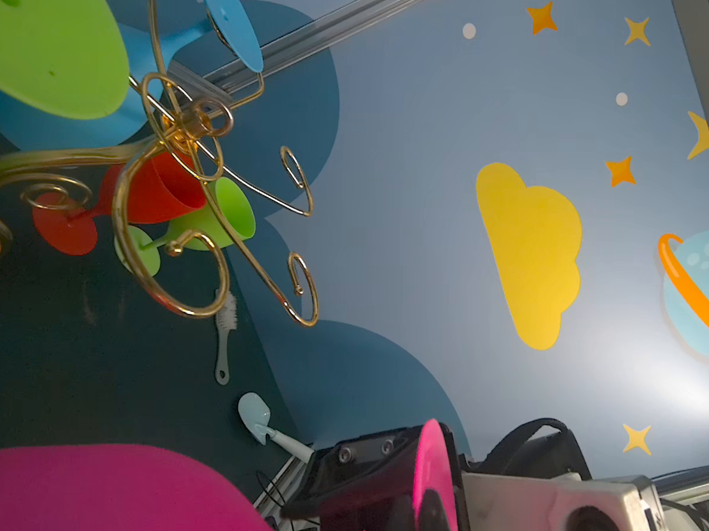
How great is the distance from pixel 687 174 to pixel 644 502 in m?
0.770

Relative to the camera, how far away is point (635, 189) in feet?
2.261

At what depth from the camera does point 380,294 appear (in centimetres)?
83.4

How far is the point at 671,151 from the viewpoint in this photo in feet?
2.191

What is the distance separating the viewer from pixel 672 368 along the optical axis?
70.2cm

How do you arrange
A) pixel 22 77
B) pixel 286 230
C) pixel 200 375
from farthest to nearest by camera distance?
pixel 286 230 > pixel 200 375 > pixel 22 77

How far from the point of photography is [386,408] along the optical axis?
0.853 metres

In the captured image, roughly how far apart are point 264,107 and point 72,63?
74.7 centimetres

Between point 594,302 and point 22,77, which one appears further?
point 594,302

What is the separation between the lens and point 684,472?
714mm

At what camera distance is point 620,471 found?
74.5cm

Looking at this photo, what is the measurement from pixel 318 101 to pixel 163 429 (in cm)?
59.2

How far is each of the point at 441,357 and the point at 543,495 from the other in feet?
2.199

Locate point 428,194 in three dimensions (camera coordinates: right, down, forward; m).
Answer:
(0.151, -0.129, 0.787)

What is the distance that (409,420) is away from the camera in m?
0.844

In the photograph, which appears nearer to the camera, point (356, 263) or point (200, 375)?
point (200, 375)

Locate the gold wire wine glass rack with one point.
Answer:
(185,122)

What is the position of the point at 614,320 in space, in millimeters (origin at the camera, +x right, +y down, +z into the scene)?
(513, 102, 721)
